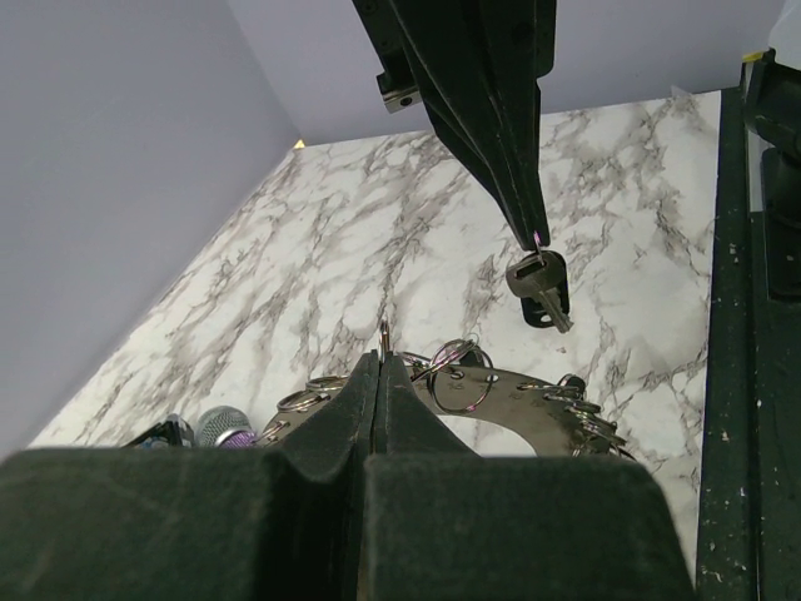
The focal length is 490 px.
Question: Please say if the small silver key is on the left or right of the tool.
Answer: Confirmed: right.

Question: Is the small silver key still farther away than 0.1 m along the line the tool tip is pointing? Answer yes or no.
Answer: no

